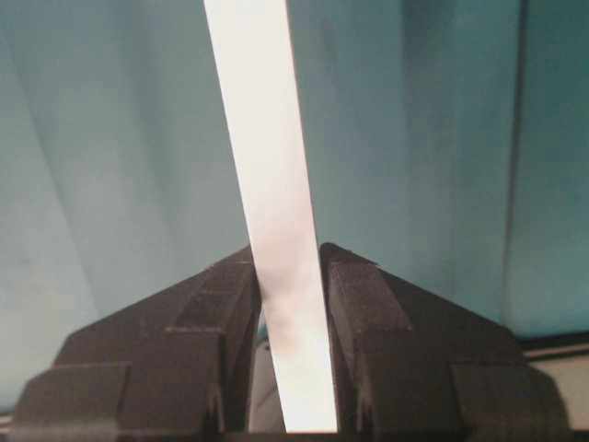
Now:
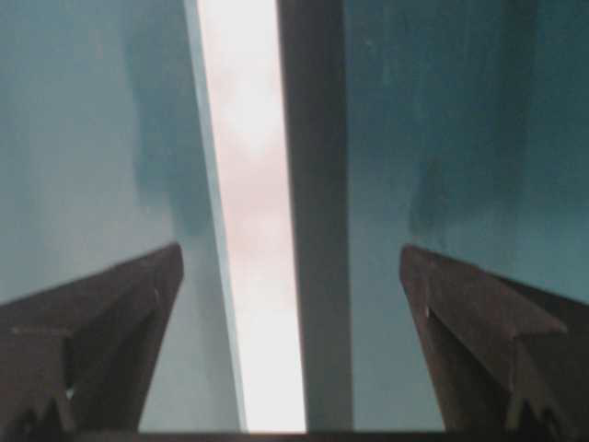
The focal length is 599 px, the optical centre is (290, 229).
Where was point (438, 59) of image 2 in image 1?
out of view
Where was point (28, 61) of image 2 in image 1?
out of view
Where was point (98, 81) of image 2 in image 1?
out of view
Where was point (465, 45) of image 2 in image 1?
out of view
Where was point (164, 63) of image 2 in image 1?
out of view
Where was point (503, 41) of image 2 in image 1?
out of view
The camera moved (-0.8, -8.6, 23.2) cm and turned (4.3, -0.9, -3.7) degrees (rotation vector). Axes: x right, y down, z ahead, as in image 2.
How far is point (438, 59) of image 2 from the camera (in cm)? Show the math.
In image 1: out of view, so can't triangulate
Estimated depth ~ 15.7 cm
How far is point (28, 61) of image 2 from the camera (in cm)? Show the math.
In image 1: out of view, so can't triangulate
Estimated depth ~ 15.4 cm
